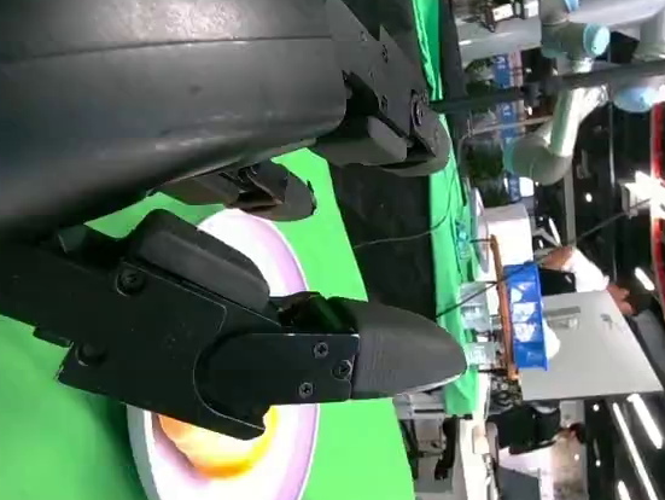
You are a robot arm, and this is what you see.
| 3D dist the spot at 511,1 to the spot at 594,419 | 4.77 m |
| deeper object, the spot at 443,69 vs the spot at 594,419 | the spot at 594,419 |
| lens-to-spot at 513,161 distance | 1.59 m |
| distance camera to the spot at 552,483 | 4.13 m |
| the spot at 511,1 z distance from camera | 1.31 m |
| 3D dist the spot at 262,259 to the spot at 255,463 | 0.14 m |
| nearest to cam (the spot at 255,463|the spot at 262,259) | the spot at 255,463 |
